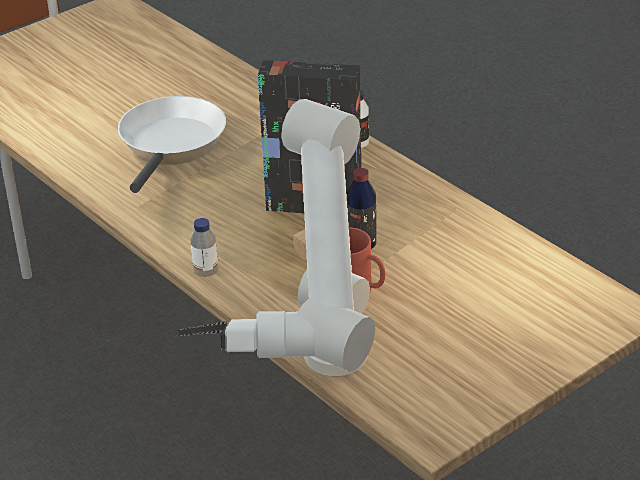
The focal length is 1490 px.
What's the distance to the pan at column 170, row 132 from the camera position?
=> The pan at column 170, row 132 sits about 11.0 feet away.
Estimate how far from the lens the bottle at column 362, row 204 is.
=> Around 9.6 feet.
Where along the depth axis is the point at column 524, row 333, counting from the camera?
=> It's 9.0 feet away.
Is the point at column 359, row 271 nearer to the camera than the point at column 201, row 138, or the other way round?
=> Looks like the point at column 359, row 271.
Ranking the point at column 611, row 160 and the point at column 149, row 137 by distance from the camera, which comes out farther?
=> The point at column 611, row 160 is further away.
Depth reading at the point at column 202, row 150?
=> 10.7 feet from the camera.
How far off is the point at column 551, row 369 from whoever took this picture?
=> It's 8.8 feet away.
